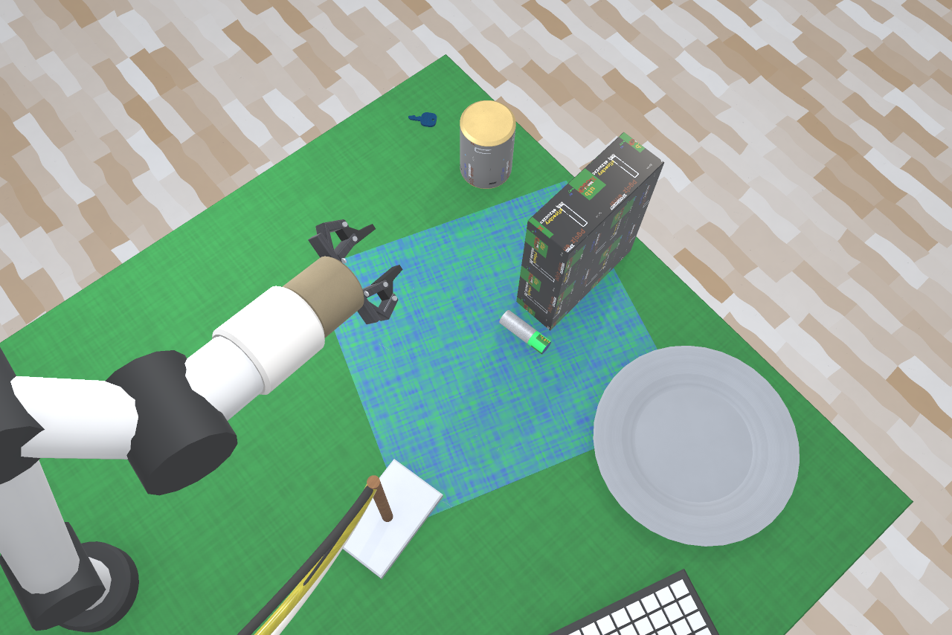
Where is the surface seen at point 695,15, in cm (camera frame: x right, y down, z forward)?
(63.0, -86.7, 243.6)

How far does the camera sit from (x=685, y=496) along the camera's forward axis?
3.361ft

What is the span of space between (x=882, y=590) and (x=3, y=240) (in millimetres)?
2192

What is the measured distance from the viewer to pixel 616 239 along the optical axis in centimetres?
104.9

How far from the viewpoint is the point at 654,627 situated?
955 millimetres

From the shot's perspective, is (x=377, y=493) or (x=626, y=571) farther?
(x=626, y=571)

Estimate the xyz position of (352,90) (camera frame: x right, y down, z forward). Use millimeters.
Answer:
(-336, -617, 2308)

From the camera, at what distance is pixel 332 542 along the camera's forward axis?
0.818 m

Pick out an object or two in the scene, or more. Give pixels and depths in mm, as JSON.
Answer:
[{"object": "key", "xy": [425, 119], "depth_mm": 1245}, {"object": "battery", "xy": [525, 331], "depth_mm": 1091}]

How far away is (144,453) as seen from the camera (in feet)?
1.943

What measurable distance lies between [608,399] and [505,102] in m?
1.418

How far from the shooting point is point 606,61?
2363 mm

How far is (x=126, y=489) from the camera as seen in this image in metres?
1.021

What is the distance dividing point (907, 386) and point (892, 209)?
0.485 meters

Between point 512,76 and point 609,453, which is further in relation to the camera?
point 512,76

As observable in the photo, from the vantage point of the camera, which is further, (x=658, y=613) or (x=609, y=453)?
(x=609, y=453)

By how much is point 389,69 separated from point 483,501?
161.6 cm

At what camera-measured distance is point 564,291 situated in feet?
3.358
